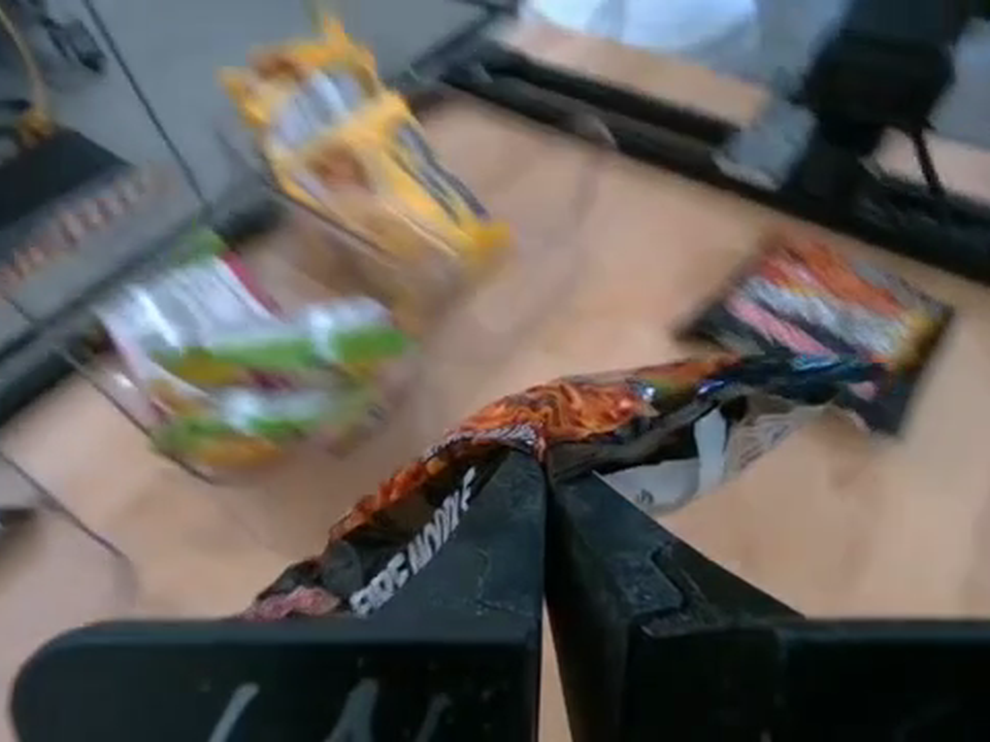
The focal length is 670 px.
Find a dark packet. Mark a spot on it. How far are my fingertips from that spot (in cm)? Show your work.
Where the fingertips would meet: pixel (544, 492), depth ≈ 11.0 cm
Dark packet: pixel (809, 301), depth ≈ 46.4 cm
Forward = object depth - fingertip depth = 46.4 - 11.0 = 35.4 cm
Right of the fingertips ≈ 21.8 cm
Down from the fingertips ≈ -7.1 cm
Total distance = √(forward² + right² + down²) = √(35.4² + 21.8² + (-7.1)²) = 42.2 cm
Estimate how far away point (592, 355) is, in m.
0.47
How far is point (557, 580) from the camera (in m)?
0.09
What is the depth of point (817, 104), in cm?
48.1
